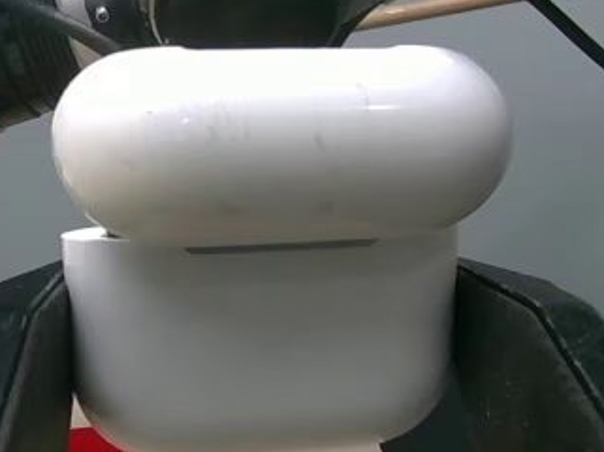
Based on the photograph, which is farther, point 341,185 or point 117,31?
point 117,31

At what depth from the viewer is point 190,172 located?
0.238 feet

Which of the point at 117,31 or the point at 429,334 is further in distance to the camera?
the point at 117,31

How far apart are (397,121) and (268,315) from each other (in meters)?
0.03

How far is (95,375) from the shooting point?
8.6 cm

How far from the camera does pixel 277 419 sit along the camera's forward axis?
0.299ft

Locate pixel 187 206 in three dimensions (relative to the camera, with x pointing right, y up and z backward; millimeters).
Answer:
(-12, 2, -75)

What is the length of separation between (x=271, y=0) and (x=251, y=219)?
0.19 meters

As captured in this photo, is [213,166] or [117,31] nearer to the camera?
[213,166]

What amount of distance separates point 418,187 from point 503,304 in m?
0.02

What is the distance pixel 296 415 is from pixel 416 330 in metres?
0.02

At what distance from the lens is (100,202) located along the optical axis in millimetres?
74

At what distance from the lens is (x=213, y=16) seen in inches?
9.85

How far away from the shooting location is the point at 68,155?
0.241 ft

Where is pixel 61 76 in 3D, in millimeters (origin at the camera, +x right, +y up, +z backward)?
(-90, 56, -266)

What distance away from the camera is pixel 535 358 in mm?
78

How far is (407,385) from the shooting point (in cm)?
9.3

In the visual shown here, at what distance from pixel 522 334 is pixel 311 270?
0.02 m

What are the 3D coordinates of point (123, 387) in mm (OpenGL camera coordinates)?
(-21, -19, -86)

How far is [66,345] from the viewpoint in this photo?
86 millimetres
